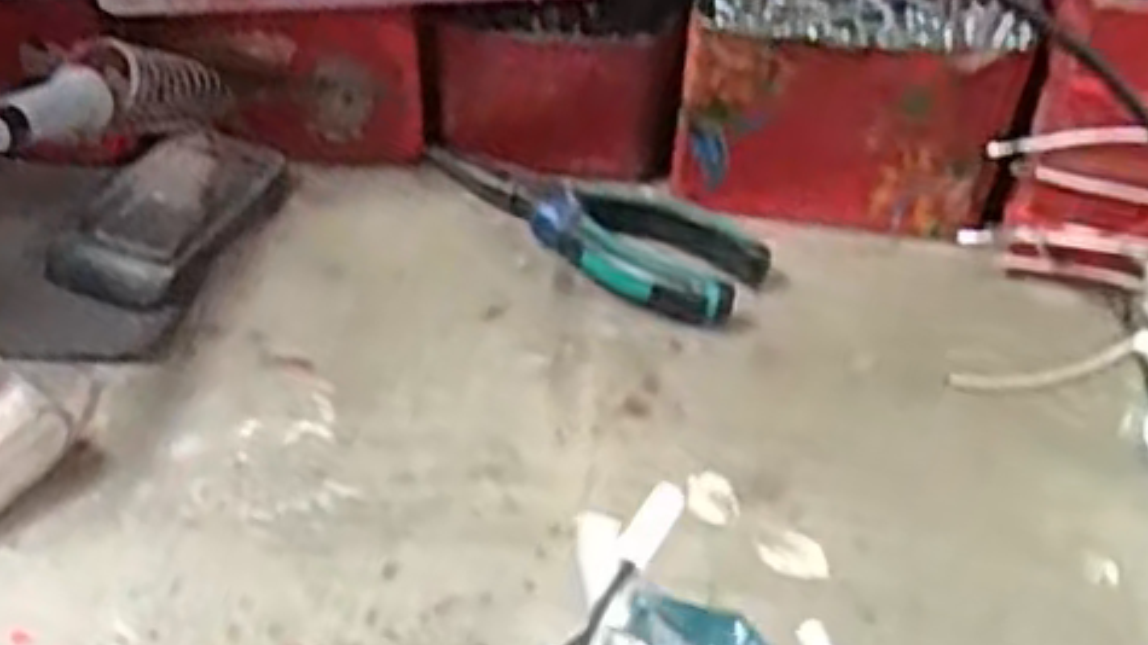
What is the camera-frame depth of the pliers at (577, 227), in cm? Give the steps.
Edge pixels: (425, 158), (766, 281)
Physical span across the line of sight ≈ 15.3 cm
Span in pixels = √((766 - 425)² + (281 - 158)²) = 363 px
Focal length ≈ 1380 px
Distance = focal length · physical span / span in pixels = 1380 · 15.3 / 363 = 58.2 cm
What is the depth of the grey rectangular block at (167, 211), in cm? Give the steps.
Edge pixels: (89, 298), (246, 141)
Physical span across the line of sight ≈ 9.7 cm
Span in pixels = √((246 - 89)² + (298 - 141)²) = 222 px
Distance = focal length · physical span / span in pixels = 1380 · 9.7 / 222 = 60.3 cm
